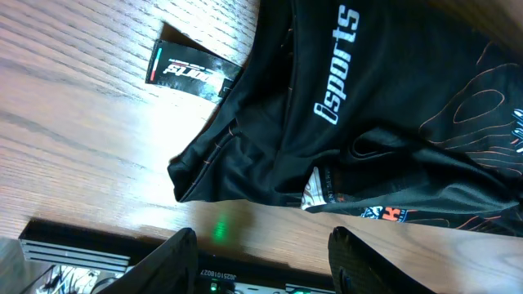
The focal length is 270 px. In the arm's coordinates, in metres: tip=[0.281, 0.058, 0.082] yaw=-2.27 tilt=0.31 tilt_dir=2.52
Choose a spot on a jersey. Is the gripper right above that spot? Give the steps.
Jersey: at (392, 122)
Spot straight below the gripper: (259, 116)
Error right in the image: about 0.078 m
Error up in the image: about -0.007 m
Image right, in the arm's axes = (cos(yaw), sin(yaw)) = (cos(-2.27), sin(-2.27)) = (-0.644, -0.765)
Image up, in the arm's axes = (-sin(yaw), cos(yaw)) = (0.765, -0.644)
Move = error right * image right + error up * image up = 0.078 * (-0.644, -0.765) + (-0.007) * (0.765, -0.644) = (-0.056, -0.055) m
Target = tip + move = (0.281, 0.058) + (-0.056, -0.055) = (0.225, 0.003) m
Length of the move = sqrt((-0.056)^2 + (-0.055)^2) = 0.078 m
Lined up (within 0.02 m)? 0.078 >= 0.02, so no
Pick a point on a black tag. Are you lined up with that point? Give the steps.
Black tag: at (192, 69)
Spot straight below the gripper: (259, 116)
Error right in the image: about -0.037 m
Error up in the image: about 0.018 m
Image right, in the arm's axes = (cos(yaw), sin(yaw)) = (cos(-2.27), sin(-2.27)) = (-0.644, -0.765)
Image up, in the arm's axes = (-sin(yaw), cos(yaw)) = (0.765, -0.644)
Move = error right * image right + error up * image up = -0.037 * (-0.644, -0.765) + 0.018 * (0.765, -0.644) = (0.038, 0.017) m
Target = tip + move = (0.281, 0.058) + (0.038, 0.017) = (0.319, 0.075) m
Length of the move = sqrt(0.038^2 + 0.017^2) = 0.042 m
Lined up (within 0.02 m)? 0.042 >= 0.02, so no
